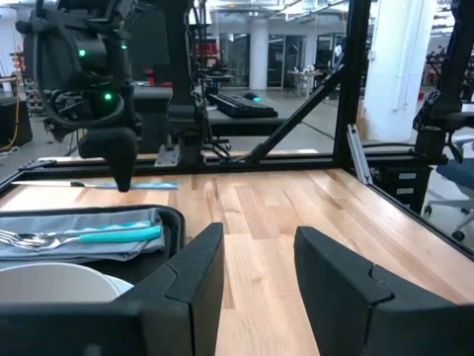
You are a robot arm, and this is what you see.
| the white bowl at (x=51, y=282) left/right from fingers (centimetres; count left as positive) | 16.8 |
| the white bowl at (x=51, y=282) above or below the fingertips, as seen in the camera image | below |
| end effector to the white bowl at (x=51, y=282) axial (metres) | 0.135 |
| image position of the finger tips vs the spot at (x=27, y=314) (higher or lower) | higher |
